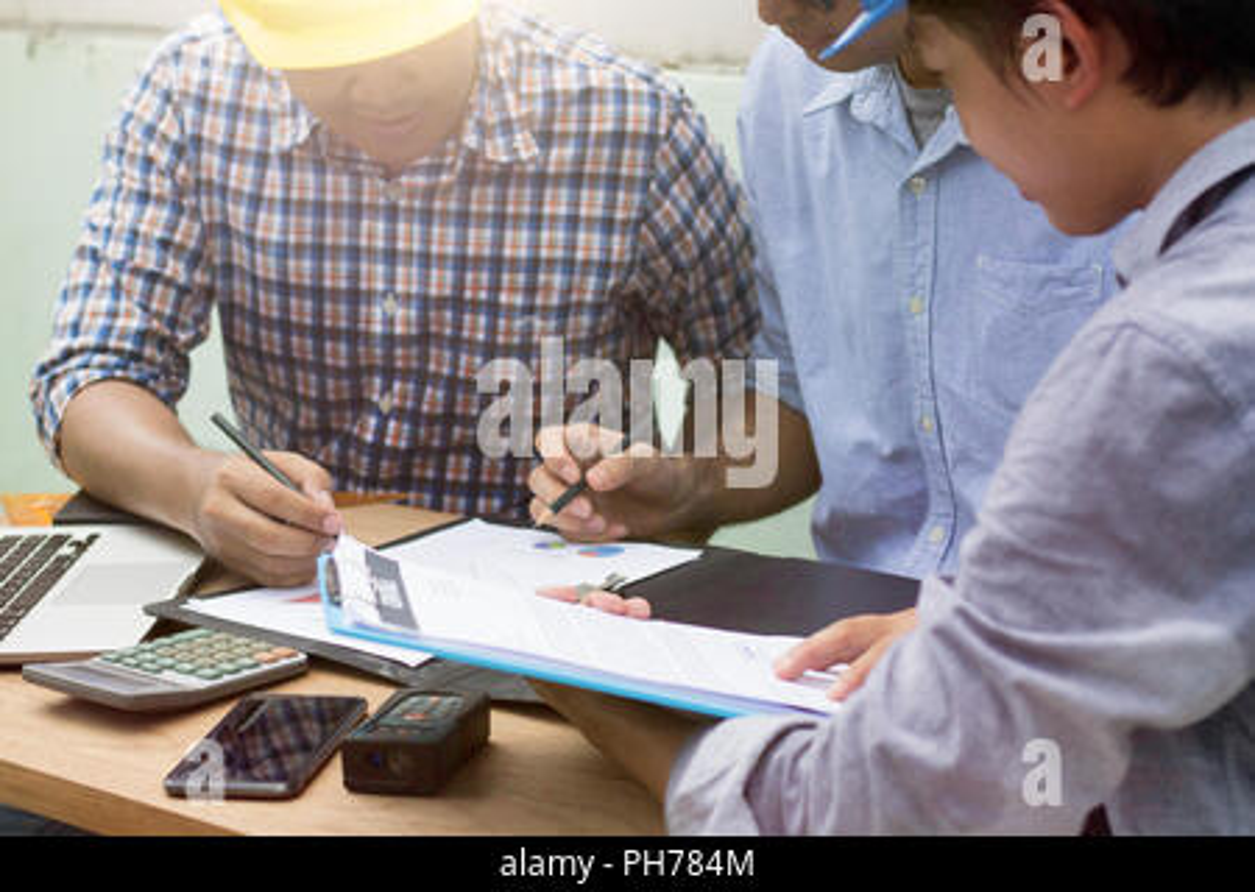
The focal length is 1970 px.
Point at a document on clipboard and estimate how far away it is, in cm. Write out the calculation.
Pixel: (553, 636)
Opposite edges: (319, 581), (832, 703)
Apparent span = sqrt((832 - 319)**2 + (703 - 581)**2) = 527 px
Real span ~ 26.8 cm
Distance from the camera = focal length * real span / apparent span = 1970 * 26.8 / 527 = 100.2 cm
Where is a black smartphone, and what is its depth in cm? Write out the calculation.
Pixel: (266, 748)
Opposite edges: (165, 790), (363, 706)
Apparent span = sqrt((363 - 165)**2 + (790 - 706)**2) = 215 px
Real span ~ 11.1 cm
Distance from the camera = focal length * real span / apparent span = 1970 * 11.1 / 215 = 101.7 cm
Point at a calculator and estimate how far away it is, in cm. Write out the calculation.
Pixel: (171, 670)
Opposite edges: (26, 678), (308, 662)
Apparent span = sqrt((308 - 26)**2 + (678 - 662)**2) = 282 px
Real span ~ 15.6 cm
Distance from the camera = focal length * real span / apparent span = 1970 * 15.6 / 282 = 109.0 cm
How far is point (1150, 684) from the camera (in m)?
0.812
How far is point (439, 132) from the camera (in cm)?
163.1
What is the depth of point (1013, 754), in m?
0.825
